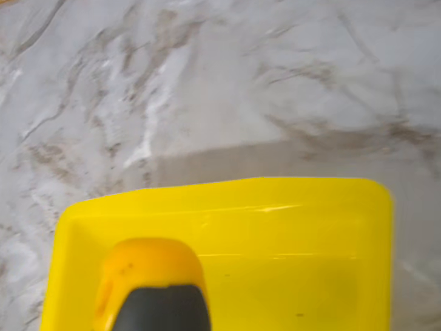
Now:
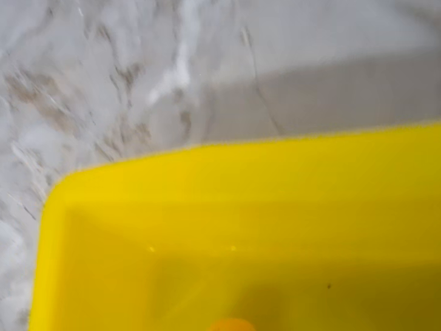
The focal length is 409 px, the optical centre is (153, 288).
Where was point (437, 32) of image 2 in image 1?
[286, 132]
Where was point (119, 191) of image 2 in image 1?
[98, 212]
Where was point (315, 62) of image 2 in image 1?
[222, 146]
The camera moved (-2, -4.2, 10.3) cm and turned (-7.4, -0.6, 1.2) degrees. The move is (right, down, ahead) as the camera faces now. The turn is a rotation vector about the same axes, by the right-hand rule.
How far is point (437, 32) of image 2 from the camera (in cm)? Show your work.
In image 1: (286, 132)
Lens distortion: small, but non-square pixels can throw off triangulation
Depth by eye ≈ 16.0 cm
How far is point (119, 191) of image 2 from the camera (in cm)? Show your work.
In image 1: (98, 212)
Lens distortion: small, but non-square pixels can throw off triangulation
Depth by eye ≈ 12.7 cm
